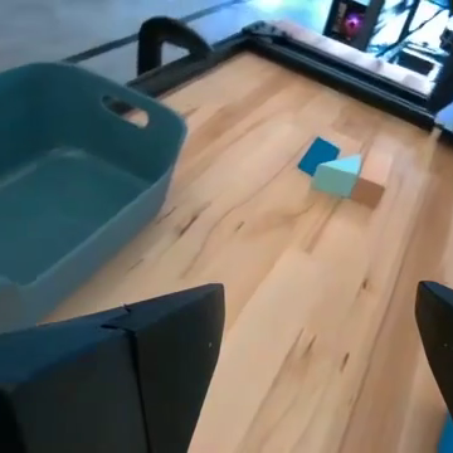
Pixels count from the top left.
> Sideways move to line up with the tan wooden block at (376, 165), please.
9.1 cm right
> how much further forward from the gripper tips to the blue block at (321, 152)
34.4 cm
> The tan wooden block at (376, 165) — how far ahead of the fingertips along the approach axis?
34.3 cm
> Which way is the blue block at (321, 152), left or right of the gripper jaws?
Right
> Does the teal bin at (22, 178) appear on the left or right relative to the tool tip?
Left
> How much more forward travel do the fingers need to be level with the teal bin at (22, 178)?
23.0 cm
